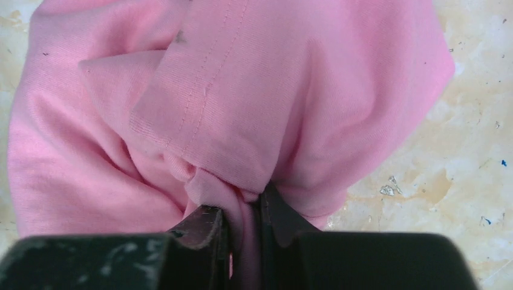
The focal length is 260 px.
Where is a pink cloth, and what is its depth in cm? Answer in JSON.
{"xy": [191, 99], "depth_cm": 9.9}
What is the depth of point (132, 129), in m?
0.097
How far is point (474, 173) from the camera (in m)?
0.145
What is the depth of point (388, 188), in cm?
15.0
